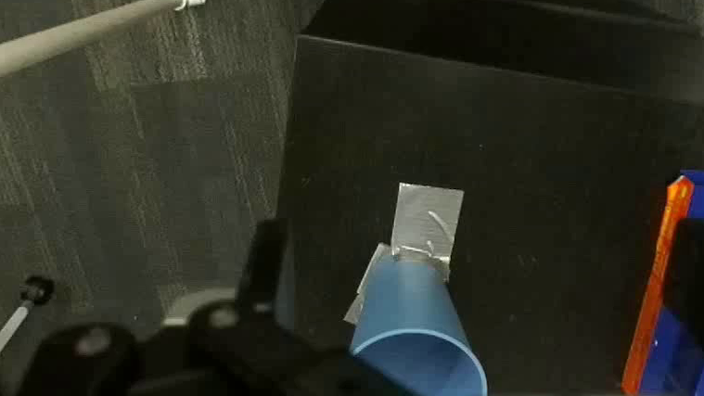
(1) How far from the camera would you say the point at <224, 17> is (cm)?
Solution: 136.7 centimetres
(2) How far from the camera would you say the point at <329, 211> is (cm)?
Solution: 50.0 centimetres
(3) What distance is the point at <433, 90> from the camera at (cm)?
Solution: 45.8 centimetres
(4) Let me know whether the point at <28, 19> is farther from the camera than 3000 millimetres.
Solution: no
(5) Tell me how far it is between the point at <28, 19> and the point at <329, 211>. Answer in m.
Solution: 1.143 metres
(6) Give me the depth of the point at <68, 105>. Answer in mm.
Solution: 1460 millimetres
